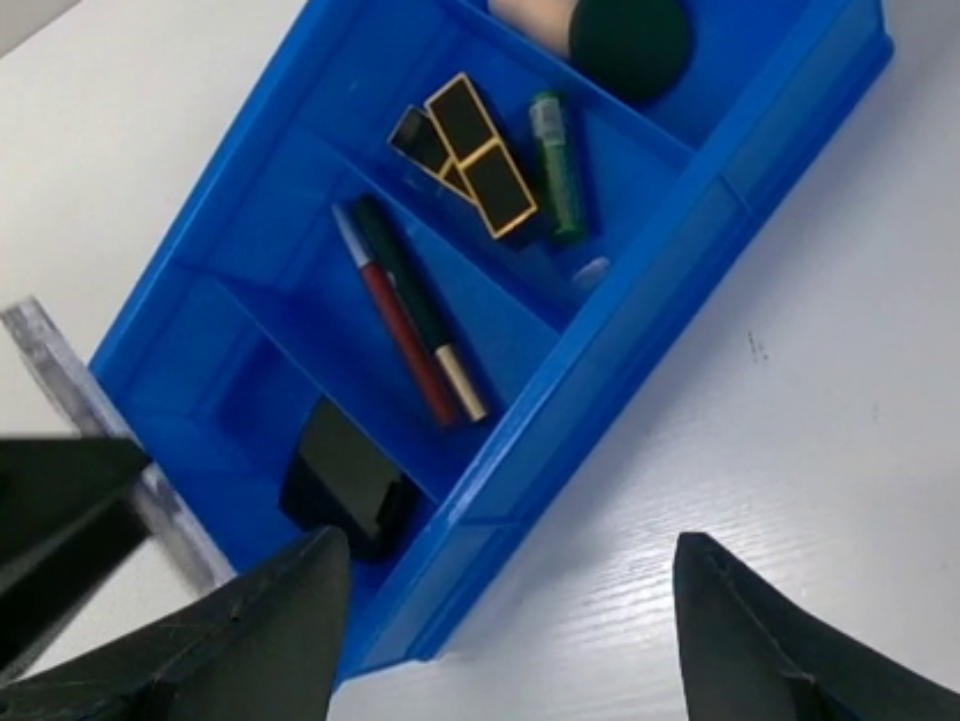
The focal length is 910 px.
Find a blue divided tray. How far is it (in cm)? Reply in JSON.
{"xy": [217, 284], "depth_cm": 42.7}
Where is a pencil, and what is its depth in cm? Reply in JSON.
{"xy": [422, 369], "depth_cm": 41.8}
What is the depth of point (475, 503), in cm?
33.5
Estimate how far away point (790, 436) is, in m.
0.36
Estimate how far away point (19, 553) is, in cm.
26.4
